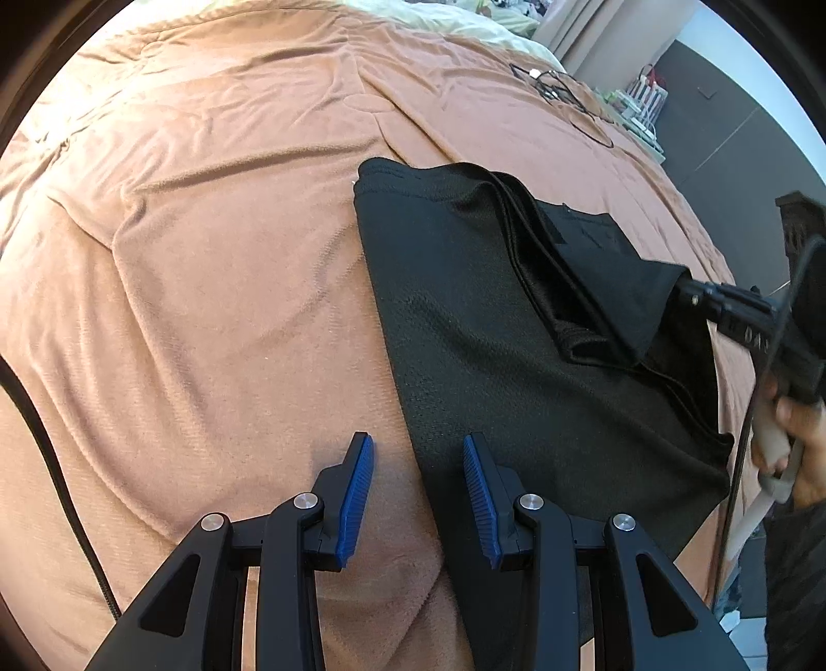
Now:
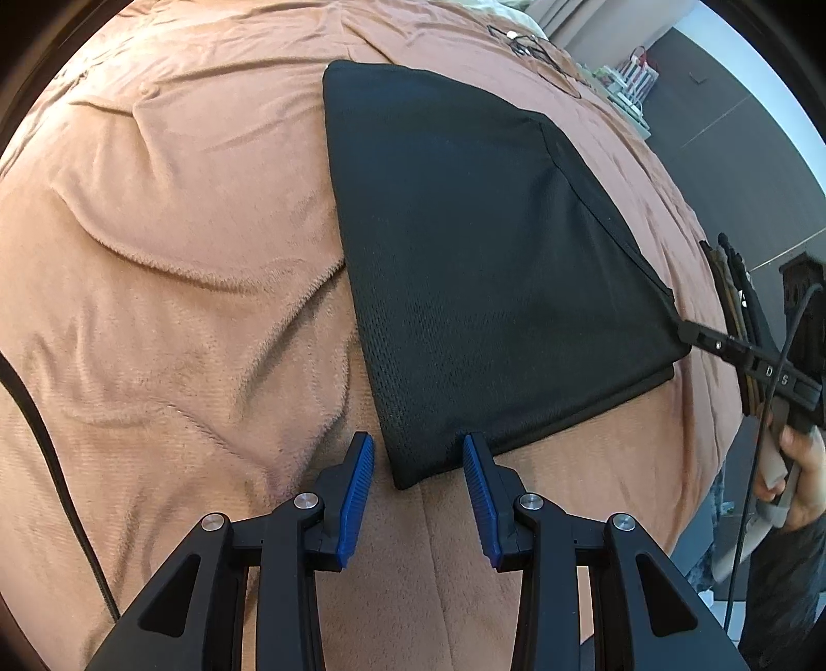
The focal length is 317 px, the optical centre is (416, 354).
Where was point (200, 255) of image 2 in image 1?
hidden
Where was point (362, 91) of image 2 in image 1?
[416, 213]
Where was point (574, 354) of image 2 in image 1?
hidden
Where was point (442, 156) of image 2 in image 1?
[529, 330]
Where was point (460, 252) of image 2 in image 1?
[556, 480]
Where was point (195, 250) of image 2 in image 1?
hidden
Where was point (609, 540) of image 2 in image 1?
on the gripper
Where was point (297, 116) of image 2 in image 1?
[341, 271]
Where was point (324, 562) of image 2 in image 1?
on the gripper
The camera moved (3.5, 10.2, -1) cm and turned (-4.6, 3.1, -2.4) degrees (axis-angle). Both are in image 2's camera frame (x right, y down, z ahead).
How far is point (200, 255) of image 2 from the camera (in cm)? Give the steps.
In image 1: hidden, so can't triangulate
Depth ≈ 10.6 cm
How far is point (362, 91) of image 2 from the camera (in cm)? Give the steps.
In image 1: (416, 213)
Lens distortion: too large to triangulate
Depth ≈ 17.3 cm
